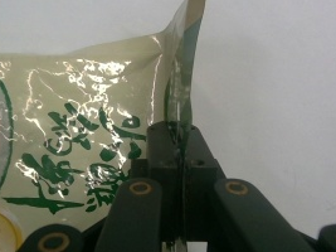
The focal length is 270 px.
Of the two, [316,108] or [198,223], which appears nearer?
[198,223]

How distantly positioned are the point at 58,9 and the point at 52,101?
0.069 metres

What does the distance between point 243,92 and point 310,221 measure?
0.066 metres

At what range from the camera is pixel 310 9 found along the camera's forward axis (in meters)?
0.166

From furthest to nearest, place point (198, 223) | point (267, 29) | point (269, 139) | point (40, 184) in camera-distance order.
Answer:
point (267, 29), point (269, 139), point (40, 184), point (198, 223)

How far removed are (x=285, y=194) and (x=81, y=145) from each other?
93 mm

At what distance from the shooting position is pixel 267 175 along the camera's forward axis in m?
0.129

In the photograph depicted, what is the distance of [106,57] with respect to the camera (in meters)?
0.132

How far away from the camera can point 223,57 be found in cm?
15.0

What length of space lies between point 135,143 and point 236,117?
5.2 centimetres

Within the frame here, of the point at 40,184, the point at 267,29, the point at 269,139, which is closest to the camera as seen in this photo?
the point at 40,184

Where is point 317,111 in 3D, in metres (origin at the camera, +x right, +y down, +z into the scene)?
(0.075, -0.007, 0.143)

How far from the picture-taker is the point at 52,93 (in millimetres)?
119

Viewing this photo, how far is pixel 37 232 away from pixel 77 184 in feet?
0.180

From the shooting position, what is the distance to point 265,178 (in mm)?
128

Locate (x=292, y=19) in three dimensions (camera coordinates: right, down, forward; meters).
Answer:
(0.071, -0.061, 0.162)

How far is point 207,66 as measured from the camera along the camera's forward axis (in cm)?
14.7

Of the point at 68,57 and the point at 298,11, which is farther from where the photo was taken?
the point at 298,11

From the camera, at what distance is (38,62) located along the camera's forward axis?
122 millimetres

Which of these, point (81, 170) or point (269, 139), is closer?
point (81, 170)

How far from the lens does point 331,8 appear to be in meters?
0.168

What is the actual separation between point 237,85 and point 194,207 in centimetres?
8.4

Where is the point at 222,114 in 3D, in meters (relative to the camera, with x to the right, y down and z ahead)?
(0.026, -0.006, 0.138)
